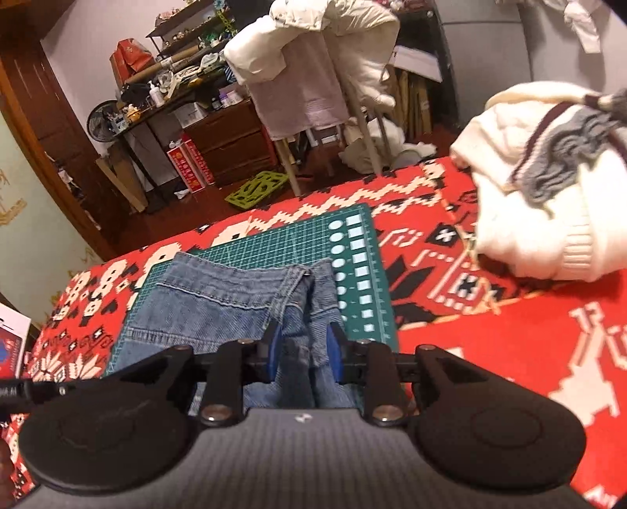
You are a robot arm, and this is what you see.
The spot at (330, 294) farther than the cream knitted sweater located at (541, 204) by?
A: 1.3 inches
B: 5.9 inches
C: 2.8 inches
D: 0.6 inches
C
camera to the spot at (209, 42) distance pls
A: 27.5 inches
B: 55.5 inches
B
i need the depth for the spot at (70, 356)
A: 2.6 inches
B: 24.8 inches
C: 11.6 inches
D: 5.4 inches
C
What's the distance from my viewpoint to the spot at (263, 161)?
A: 16.7 inches
B: 26.3 inches
C: 65.5 inches
D: 41.5 inches
C
Tell me the distance from the camera to the spot at (424, 60).
A: 80.6 inches
B: 149.1 inches
C: 275.8 inches
D: 43.6 inches
D
depth from camera for the spot at (423, 191)
A: 5.0 inches
B: 23.3 inches
C: 10.8 inches
D: 2.3 inches
C
I'd like the distance from the camera to the spot at (352, 414).
A: 2.1 inches
B: 3.9 inches
C: 7.1 inches
A
